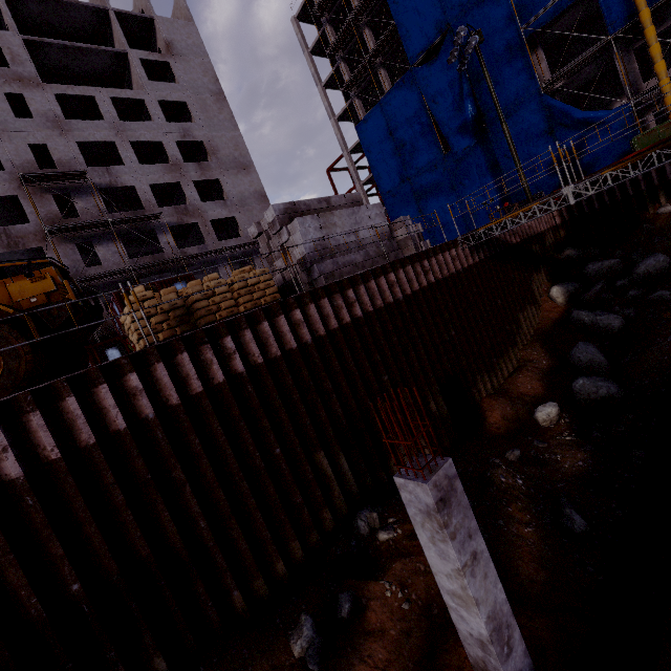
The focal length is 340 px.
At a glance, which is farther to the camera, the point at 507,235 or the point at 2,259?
the point at 2,259

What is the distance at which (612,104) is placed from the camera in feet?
83.2

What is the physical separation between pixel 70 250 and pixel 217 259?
11.2 meters

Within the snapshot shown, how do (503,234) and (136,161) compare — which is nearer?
(503,234)

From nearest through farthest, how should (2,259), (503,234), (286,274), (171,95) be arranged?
(286,274), (503,234), (2,259), (171,95)

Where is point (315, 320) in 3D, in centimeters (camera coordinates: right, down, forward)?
(-56, -41, 912)

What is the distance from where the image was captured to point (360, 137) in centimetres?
3559

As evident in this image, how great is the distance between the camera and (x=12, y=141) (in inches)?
982

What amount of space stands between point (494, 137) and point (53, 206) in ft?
114

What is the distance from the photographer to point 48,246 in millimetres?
25141

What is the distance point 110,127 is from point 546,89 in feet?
115

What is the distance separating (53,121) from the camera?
26.7 metres

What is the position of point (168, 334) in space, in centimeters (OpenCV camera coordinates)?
(-395, -1, 793)

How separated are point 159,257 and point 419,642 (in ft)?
104

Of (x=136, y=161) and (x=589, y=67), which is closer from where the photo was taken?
(x=589, y=67)

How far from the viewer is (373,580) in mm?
6703

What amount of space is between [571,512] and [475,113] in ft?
97.9

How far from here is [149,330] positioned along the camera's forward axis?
773 centimetres

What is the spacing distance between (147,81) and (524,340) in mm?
39181

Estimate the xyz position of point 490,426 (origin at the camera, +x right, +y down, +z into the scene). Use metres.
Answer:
(5.44, 3.19, 11.80)

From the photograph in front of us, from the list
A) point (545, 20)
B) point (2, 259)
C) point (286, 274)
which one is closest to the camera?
point (286, 274)

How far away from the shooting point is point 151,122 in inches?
1224

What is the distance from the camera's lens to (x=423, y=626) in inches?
231
